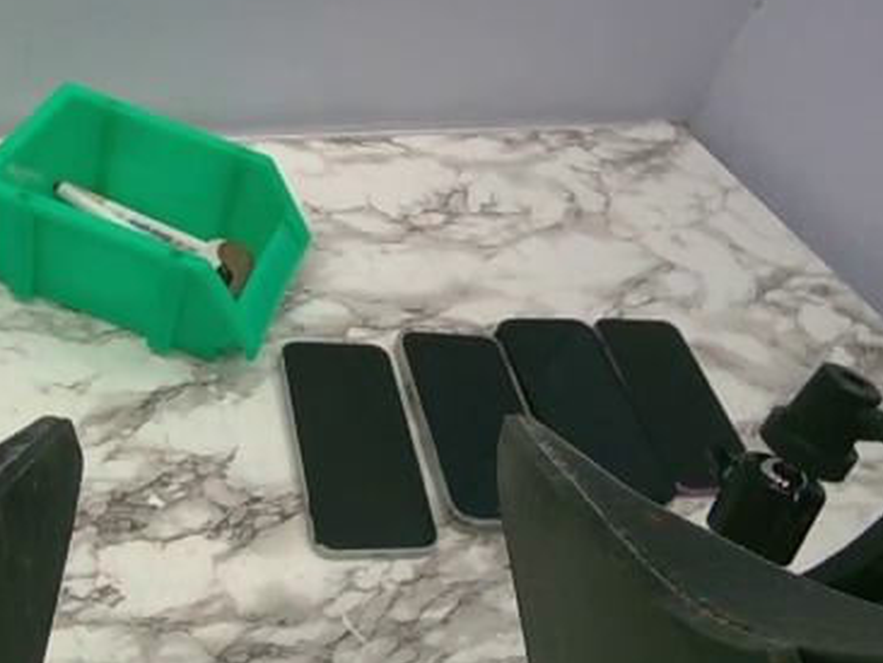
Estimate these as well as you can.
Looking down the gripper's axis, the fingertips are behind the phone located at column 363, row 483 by 7.3 inches.
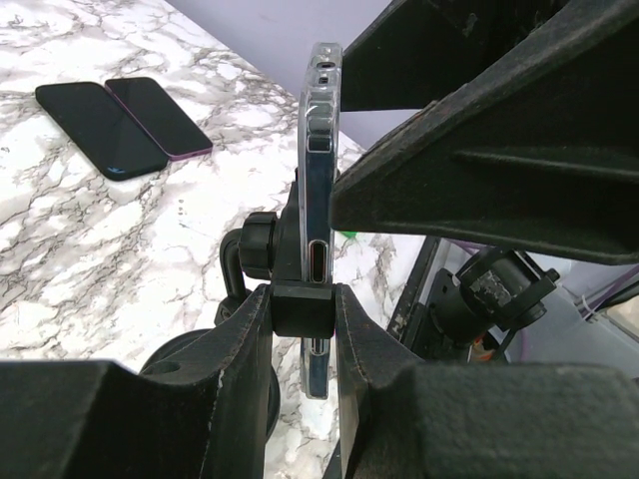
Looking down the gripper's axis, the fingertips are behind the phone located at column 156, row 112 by 14.5 inches.
